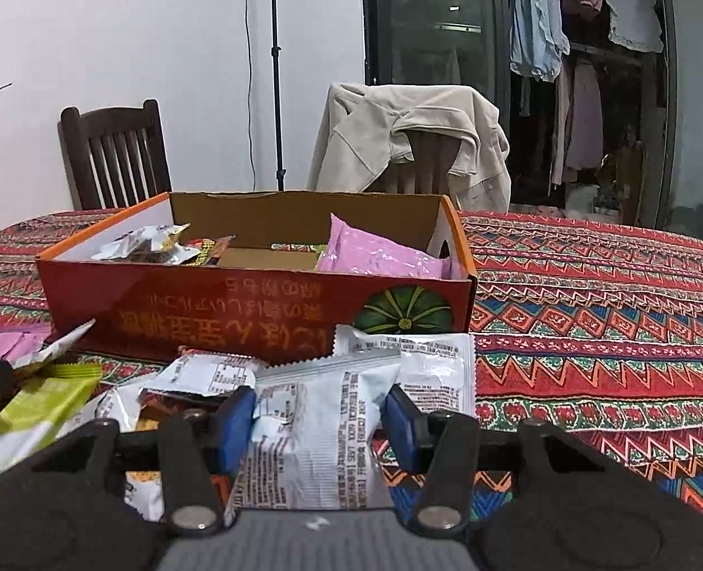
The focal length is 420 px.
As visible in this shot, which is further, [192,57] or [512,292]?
[192,57]

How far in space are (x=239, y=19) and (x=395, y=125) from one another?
0.990 metres

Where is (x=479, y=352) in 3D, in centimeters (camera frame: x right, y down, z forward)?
(9.0, 4.7, 28.1)

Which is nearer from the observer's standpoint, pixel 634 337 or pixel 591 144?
pixel 634 337

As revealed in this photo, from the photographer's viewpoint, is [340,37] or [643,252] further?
[340,37]

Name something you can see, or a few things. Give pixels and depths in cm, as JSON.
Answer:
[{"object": "red box", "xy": [256, 307], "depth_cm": 24.7}, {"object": "white packet", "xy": [318, 430], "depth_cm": 11.7}]

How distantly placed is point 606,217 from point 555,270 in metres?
3.433

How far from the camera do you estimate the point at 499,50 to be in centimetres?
165.8

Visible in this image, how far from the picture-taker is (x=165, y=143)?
1177mm

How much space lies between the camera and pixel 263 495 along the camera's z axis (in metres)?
0.105

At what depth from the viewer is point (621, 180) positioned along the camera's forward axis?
316.8 centimetres

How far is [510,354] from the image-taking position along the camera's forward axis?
0.914ft

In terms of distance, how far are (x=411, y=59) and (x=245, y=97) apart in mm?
811

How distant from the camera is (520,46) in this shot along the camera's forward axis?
6.747 feet

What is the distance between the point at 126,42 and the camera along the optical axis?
0.906 metres

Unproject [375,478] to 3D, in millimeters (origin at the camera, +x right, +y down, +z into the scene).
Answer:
(7, 54, 108)

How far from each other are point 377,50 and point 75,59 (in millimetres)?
1365

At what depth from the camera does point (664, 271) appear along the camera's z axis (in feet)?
1.435
